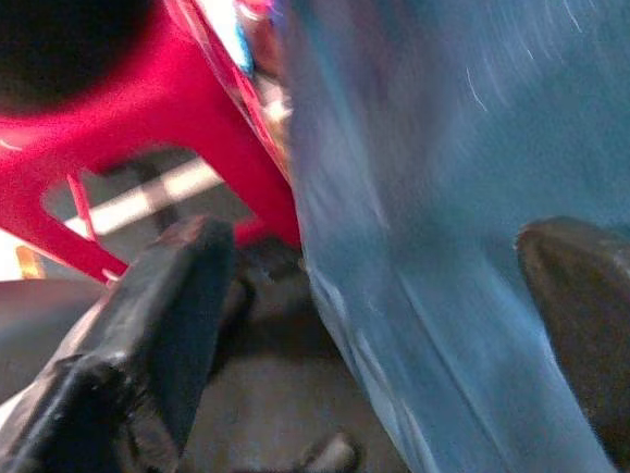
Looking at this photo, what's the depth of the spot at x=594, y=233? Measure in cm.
Somewhere near 8.2cm.
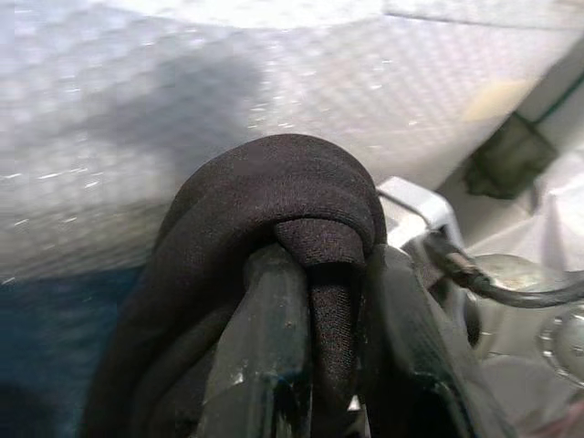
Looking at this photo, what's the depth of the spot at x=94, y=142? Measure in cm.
Somewhere near 15.0cm.
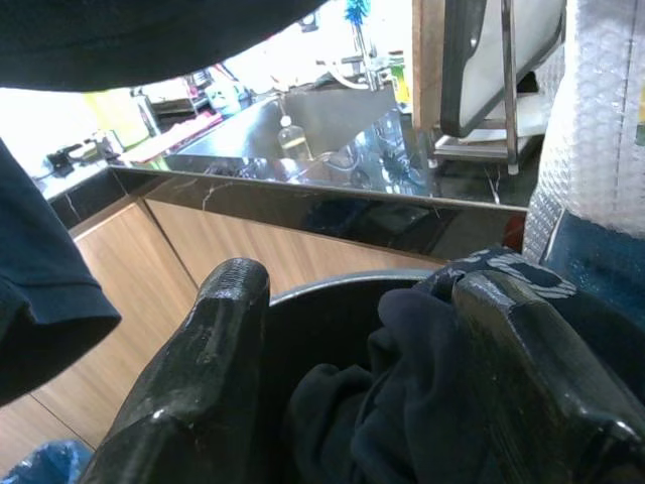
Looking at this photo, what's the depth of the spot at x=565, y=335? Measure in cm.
Somewhere near 6.9cm.
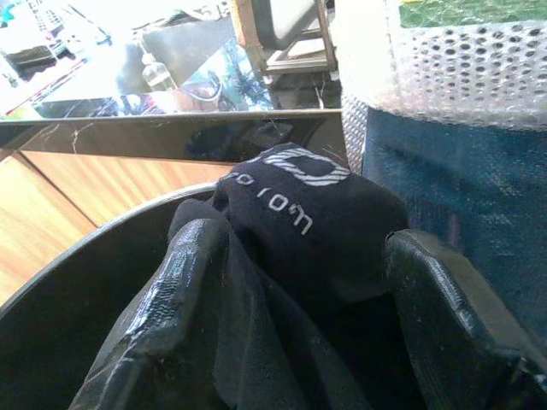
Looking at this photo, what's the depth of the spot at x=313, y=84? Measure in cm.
Somewhere near 47.7cm.
